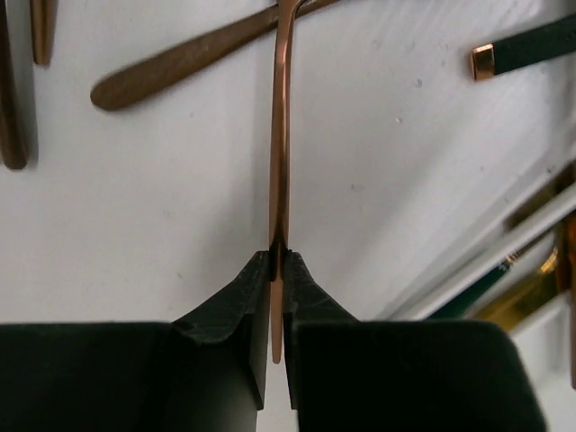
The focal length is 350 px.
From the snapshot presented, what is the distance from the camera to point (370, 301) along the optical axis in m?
0.169

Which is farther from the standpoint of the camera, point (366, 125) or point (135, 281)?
point (135, 281)

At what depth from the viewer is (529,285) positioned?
156 millimetres

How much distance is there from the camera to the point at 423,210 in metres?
0.143

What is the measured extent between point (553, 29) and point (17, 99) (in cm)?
18.4

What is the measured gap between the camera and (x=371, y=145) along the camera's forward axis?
0.130 metres

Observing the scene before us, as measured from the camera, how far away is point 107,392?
30mm

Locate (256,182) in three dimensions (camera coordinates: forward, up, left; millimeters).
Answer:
(141, 15, 13)

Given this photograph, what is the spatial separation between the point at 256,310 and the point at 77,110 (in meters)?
0.105

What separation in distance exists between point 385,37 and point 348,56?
13 millimetres

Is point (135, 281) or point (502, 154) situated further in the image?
point (135, 281)

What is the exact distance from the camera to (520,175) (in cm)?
13.3

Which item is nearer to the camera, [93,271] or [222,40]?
[222,40]

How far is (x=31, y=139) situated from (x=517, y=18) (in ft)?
0.586

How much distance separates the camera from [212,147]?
5.32 inches

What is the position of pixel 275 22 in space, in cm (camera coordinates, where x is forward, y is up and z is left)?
(11.1, 6.3, 0.5)

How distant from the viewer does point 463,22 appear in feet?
0.358

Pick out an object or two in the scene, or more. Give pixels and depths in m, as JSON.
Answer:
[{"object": "copper utensil", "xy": [280, 134], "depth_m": 0.129}]
